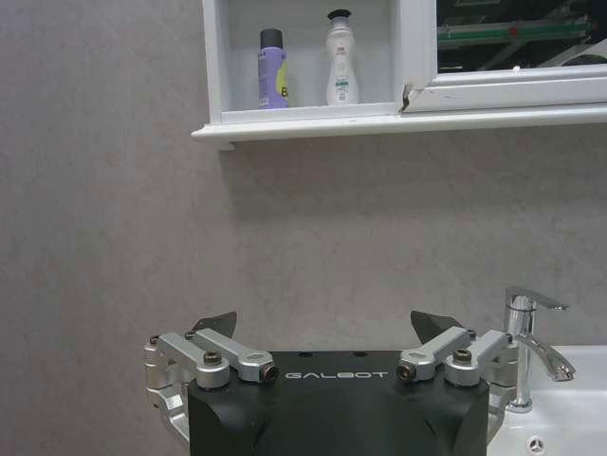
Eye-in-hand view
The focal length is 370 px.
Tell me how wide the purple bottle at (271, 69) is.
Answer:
About 1.4 inches
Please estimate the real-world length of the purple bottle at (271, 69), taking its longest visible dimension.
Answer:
About 4.7 inches
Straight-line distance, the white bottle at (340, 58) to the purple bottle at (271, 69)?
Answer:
About 4.2 inches
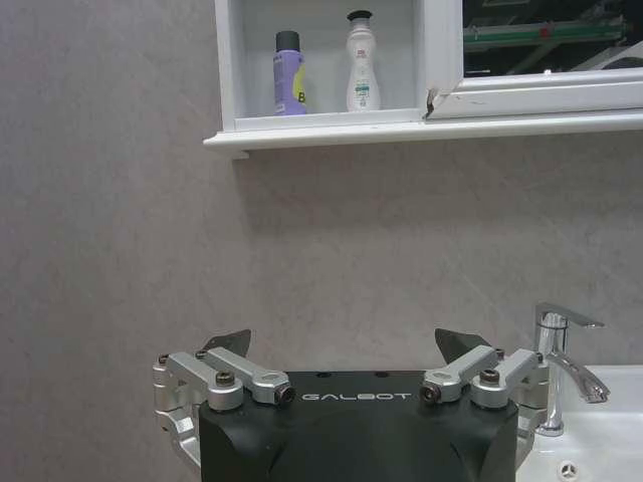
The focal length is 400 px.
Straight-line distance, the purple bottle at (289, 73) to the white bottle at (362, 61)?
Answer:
About 4.1 inches
